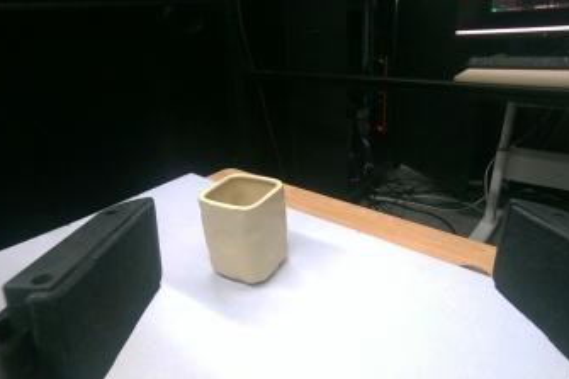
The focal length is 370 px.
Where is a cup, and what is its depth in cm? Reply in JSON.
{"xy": [242, 243], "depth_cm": 40.8}
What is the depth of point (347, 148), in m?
1.794
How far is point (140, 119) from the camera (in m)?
1.209
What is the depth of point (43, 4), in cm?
92.7
